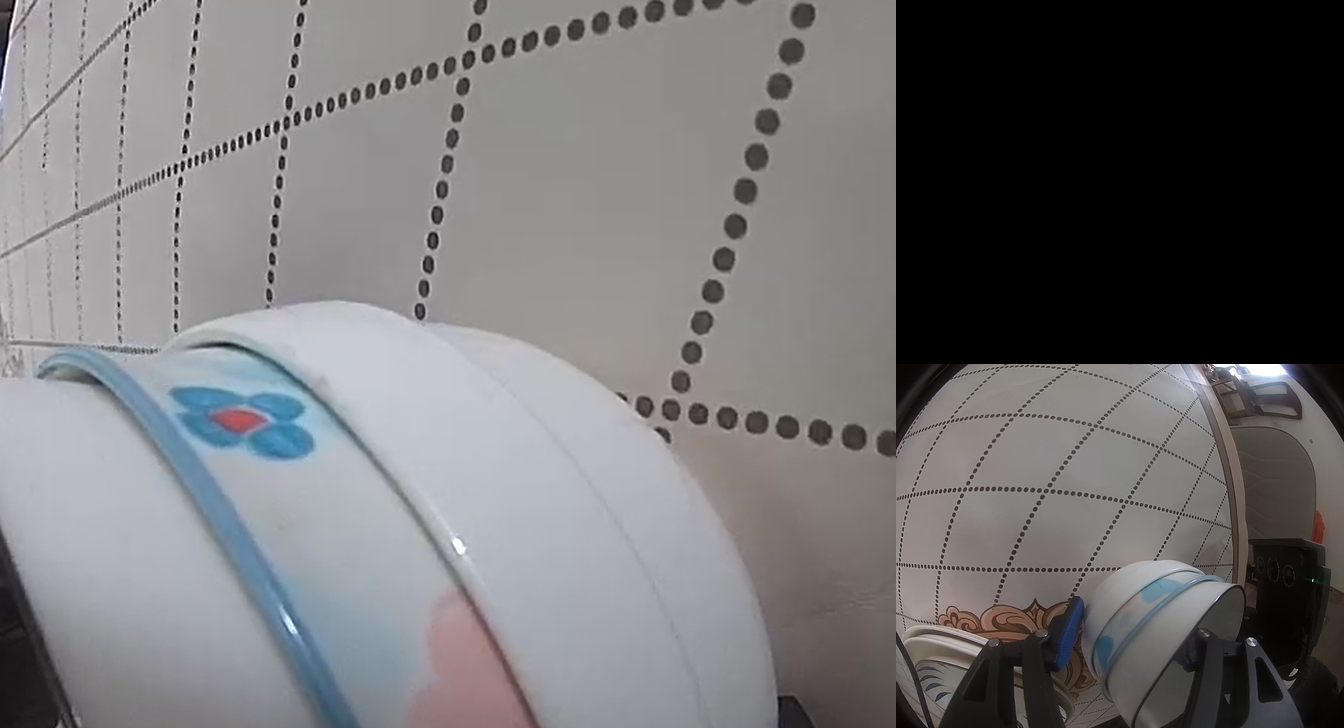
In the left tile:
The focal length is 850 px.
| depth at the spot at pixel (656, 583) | 8.1 cm |
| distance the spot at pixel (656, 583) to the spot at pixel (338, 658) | 3.6 cm |
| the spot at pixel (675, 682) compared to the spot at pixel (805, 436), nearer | the spot at pixel (675, 682) |
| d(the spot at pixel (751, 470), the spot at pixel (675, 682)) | 4.3 cm |
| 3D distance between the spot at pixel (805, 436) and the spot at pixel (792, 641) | 3.0 cm |
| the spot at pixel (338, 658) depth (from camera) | 6.0 cm |
